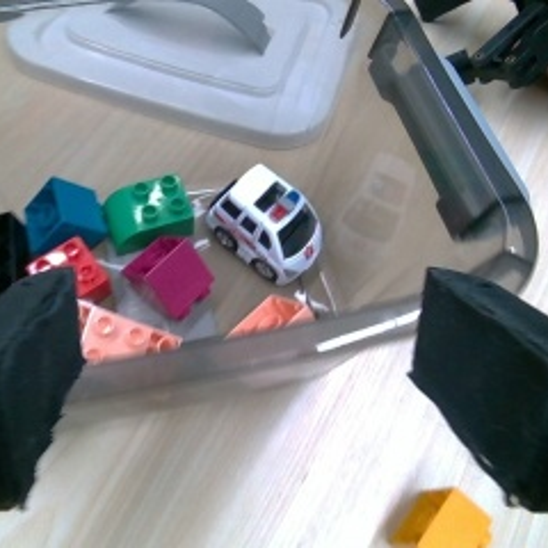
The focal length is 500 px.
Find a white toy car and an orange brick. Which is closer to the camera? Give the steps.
White toy car: at (268, 224), depth ~ 25.7 cm
Orange brick: at (444, 519), depth ~ 20.8 cm
Depths: 20.8 < 25.7
Closer: orange brick
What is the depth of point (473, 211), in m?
0.172
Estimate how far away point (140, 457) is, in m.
0.244
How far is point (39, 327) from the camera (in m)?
0.082
